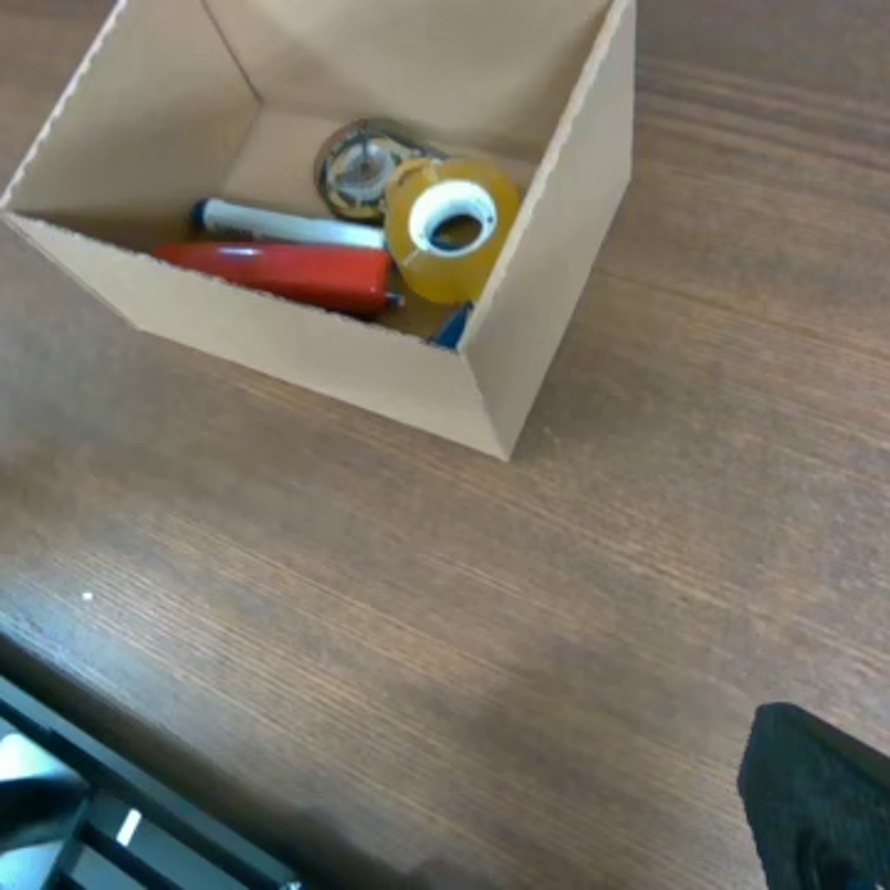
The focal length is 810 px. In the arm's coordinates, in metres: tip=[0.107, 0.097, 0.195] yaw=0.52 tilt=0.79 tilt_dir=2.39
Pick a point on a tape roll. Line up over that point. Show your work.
Tape roll: at (451, 196)
Where the gripper would land: (527, 719)
Gap right in the image ≈ -0.017 m
Gap up in the image ≈ 0.198 m
Image right, in the arm's axes = (cos(yaw), sin(yaw)) = (cos(0.52), sin(0.52)) = (0.868, 0.497)
Image up, in the arm's axes = (-sin(yaw), cos(yaw)) = (-0.497, 0.868)
Move = gap right × image right + gap up × image up = -0.017 × (0.868, 0.497) + 0.198 × (-0.497, 0.868) = (-0.113, 0.163) m
Target = tip + move = (0.107, 0.097) + (-0.113, 0.163) = (-0.006, 0.260) m
Length of the move = √((-0.113)² + 0.163²) = 0.198 m
Lined up before the move (within 0.02 m)? 0.198 ≥ 0.02, so no
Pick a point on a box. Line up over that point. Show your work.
Box: at (218, 82)
Where the gripper would land: (527, 719)
Gap right in the image ≈ -0.122 m
Gap up in the image ≈ 0.275 m
Image right, in the arm's axes = (cos(yaw), sin(yaw)) = (cos(0.52), sin(0.52)) = (0.868, 0.497)
Image up, in the arm's axes = (-sin(yaw), cos(yaw)) = (-0.497, 0.868)
Move = gap right × image right + gap up × image up = -0.122 × (0.868, 0.497) + 0.275 × (-0.497, 0.868) = (-0.243, 0.178) m
Target = tip + move = (0.107, 0.097) + (-0.243, 0.178) = (-0.136, 0.275) m
Length of the move = √((-0.243)² + 0.178²) = 0.301 m
Lined up before the move (within 0.02 m)? 0.301 ≥ 0.02, so no
